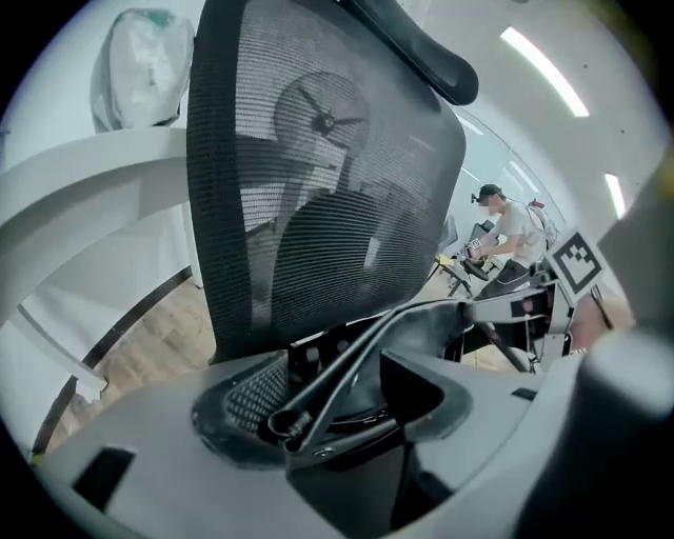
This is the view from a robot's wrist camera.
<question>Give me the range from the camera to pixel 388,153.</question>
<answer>8.0 inches</answer>
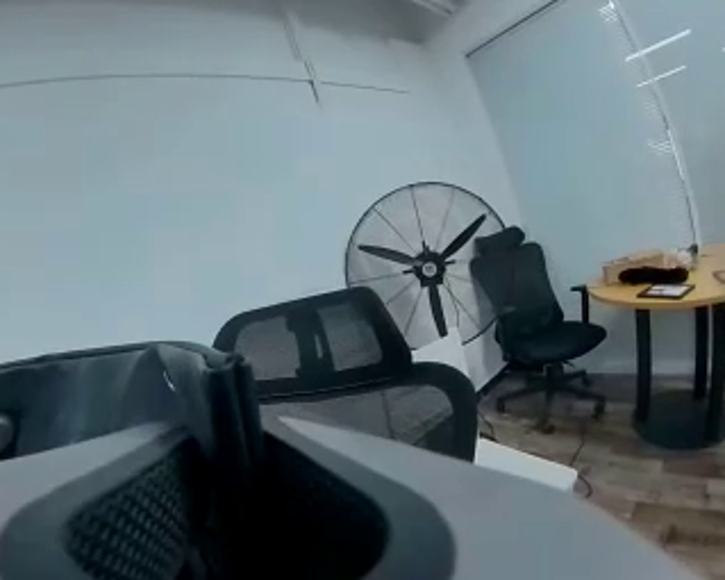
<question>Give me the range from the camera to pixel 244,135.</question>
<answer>56.1 inches</answer>
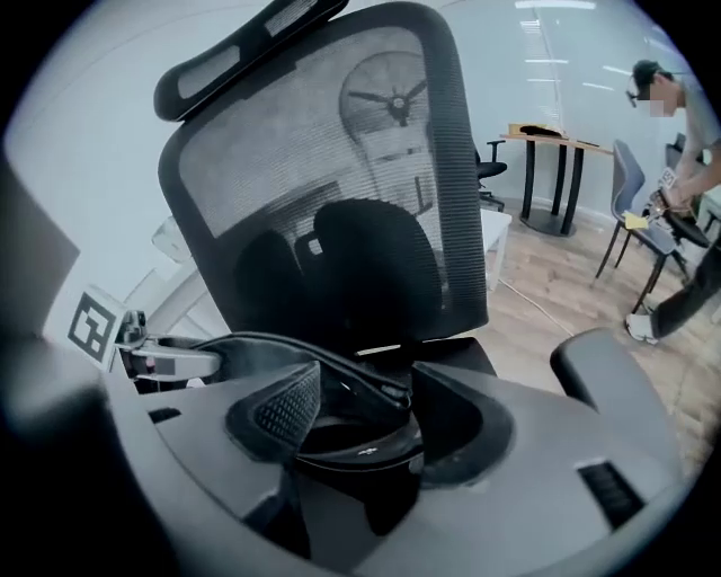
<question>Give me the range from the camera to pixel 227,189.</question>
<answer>8.5 inches</answer>
